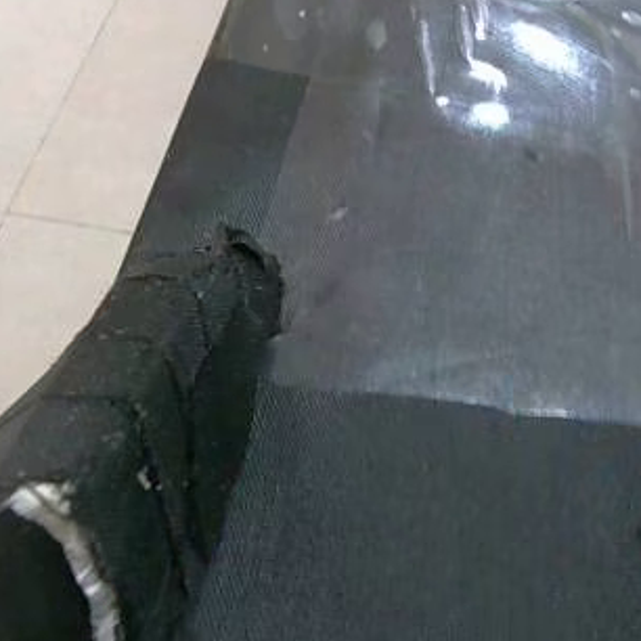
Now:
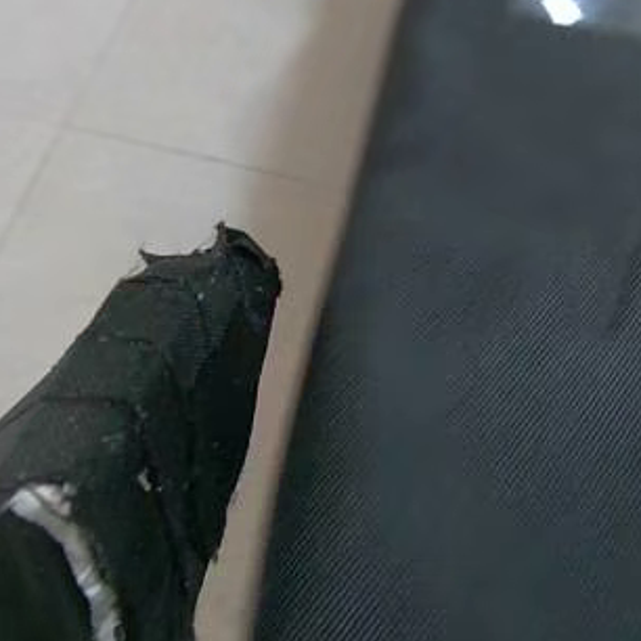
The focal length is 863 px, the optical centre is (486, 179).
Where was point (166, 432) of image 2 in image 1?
on the gripper
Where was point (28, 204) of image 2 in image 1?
out of view
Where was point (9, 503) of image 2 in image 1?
on the gripper
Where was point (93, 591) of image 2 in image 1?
on the gripper
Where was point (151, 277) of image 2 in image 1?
on the gripper
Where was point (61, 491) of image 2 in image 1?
on the gripper
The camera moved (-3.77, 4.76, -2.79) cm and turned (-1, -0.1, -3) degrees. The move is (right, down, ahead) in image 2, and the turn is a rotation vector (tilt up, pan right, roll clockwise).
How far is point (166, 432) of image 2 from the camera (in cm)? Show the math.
Match in image 1: it moves with the camera, so can't triangulate
Depth by eye ≈ 7.1 cm
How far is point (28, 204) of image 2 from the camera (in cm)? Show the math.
Match in image 1: out of view, so can't triangulate
Depth by eye ≈ 81.7 cm
